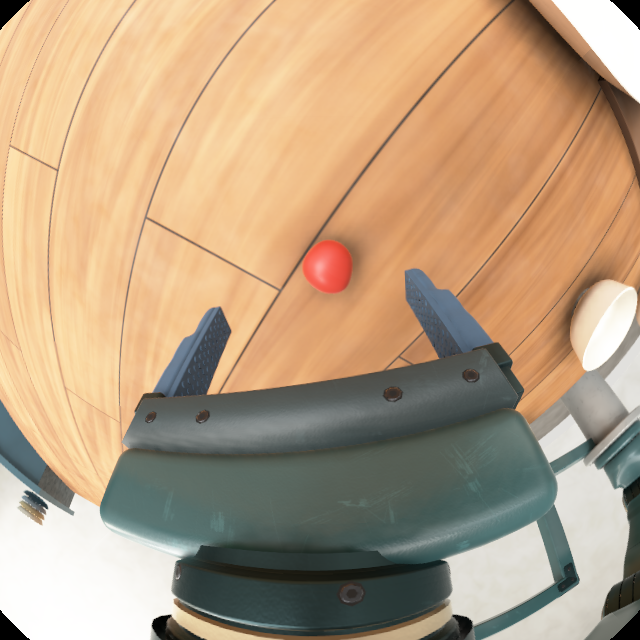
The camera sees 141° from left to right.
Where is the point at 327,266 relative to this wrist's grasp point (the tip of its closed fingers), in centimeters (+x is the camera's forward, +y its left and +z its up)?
(0.9, -0.9, 2.3)

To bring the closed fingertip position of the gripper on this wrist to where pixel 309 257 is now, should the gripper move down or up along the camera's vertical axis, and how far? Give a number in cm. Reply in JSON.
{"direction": "up", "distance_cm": 3.0}

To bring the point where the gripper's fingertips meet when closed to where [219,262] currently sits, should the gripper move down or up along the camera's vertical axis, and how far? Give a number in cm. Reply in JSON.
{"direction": "up", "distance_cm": 3.4}

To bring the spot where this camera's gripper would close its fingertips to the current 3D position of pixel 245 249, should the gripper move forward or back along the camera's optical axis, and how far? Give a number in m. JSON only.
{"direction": "forward", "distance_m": 0.034}

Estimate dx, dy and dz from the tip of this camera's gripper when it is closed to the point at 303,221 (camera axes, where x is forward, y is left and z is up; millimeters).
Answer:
(24, 7, 59)

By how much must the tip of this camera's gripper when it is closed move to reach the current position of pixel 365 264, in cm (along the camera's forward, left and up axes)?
(4.2, -3.9, 3.2)

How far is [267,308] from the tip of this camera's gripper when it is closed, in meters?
0.074

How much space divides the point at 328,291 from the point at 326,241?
0.034 metres

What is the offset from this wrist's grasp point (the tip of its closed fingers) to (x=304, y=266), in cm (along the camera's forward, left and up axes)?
(1.7, 0.6, 2.5)

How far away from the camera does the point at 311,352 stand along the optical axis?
24.1 cm

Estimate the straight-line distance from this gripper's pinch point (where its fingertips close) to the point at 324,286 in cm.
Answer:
2.0

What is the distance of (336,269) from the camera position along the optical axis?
16.3cm

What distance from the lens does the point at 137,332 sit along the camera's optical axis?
0.227 m

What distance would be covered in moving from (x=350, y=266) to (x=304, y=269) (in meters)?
0.031

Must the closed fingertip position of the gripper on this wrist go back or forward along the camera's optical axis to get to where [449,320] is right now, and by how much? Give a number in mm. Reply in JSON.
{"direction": "back", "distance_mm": 56}

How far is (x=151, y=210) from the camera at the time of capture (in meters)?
0.163

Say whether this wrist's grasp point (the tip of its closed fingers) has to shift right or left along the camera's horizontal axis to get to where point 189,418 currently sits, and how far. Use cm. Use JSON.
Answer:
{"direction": "left", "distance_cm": 3.2}

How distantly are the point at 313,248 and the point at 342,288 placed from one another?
0.033 metres

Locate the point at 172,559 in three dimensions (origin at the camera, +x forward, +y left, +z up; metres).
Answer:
(1.986, 1.950, -3.166)

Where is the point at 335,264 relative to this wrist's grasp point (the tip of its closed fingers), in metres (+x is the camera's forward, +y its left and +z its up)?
(0.010, -0.014, 0.025)
